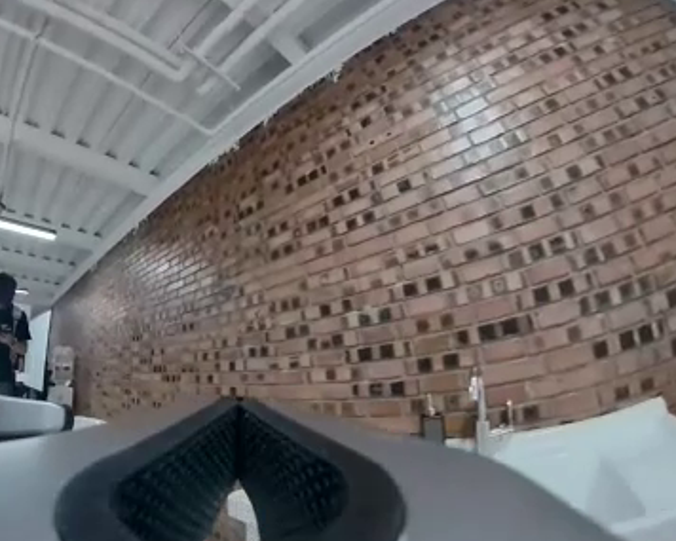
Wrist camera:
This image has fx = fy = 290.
Which of the spot at pixel (331, 44) or the spot at pixel (249, 167) is the shorter distance from the camera?
The spot at pixel (331, 44)
what is distance of the spot at pixel (335, 262) to the camera
[m] No need to be exact.
1.1 metres
Looking at this photo, what's the depth of the spot at pixel (105, 44), in m? No need to be exact.
1.0 metres
From where this photo was taken, how far away is the spot at pixel (323, 190), in m? No need to be exact.
1.2 metres
Quick one: the spot at pixel (69, 380) or the spot at pixel (466, 156), which is farther out from the camera?
The spot at pixel (69, 380)
Not the pixel distance, the real one: how far is the spot at pixel (249, 167) from the spot at pixel (69, 380), in m? No need to be exact.
3.4 metres
